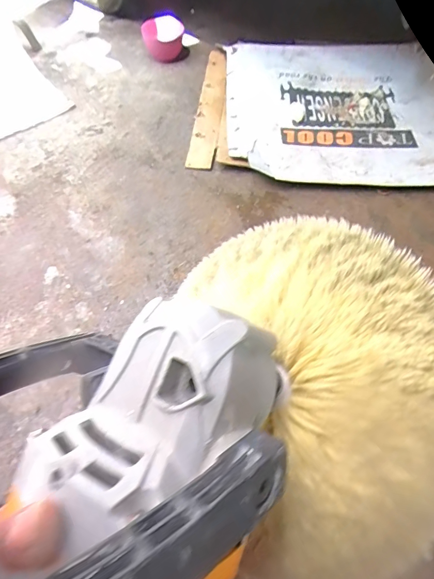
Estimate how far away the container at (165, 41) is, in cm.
141.8
